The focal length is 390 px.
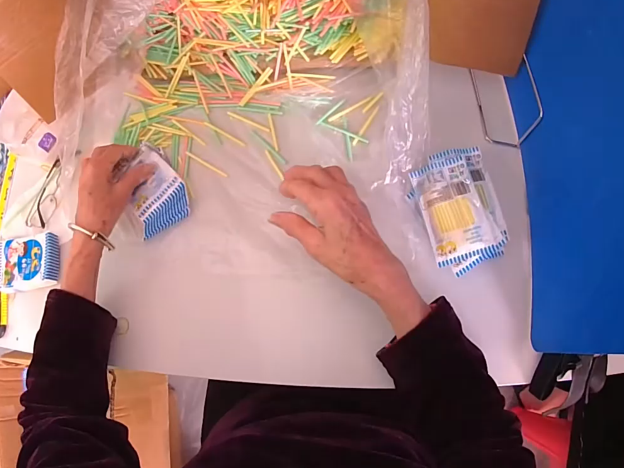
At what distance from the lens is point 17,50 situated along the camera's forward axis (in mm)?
318

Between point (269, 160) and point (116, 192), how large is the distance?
178 mm

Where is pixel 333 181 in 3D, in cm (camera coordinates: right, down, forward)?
(2.0, -4.7, 35.4)

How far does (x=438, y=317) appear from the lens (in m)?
0.336

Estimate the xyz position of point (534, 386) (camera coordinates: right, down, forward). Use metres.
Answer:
(0.258, 0.154, 0.354)

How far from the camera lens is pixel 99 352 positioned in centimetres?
35.7

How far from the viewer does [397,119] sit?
1.317 feet

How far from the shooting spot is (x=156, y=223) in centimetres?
42.0

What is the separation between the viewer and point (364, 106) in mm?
452

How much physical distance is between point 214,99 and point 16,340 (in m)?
0.438

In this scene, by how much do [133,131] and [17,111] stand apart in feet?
0.574

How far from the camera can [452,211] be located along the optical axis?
38.8 centimetres

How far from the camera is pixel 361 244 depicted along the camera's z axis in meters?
0.318

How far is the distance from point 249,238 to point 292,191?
9.1cm

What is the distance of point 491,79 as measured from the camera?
462 millimetres

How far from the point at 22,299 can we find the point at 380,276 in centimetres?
47.4

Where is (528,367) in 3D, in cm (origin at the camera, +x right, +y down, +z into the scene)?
(25.0, 13.6, 36.5)
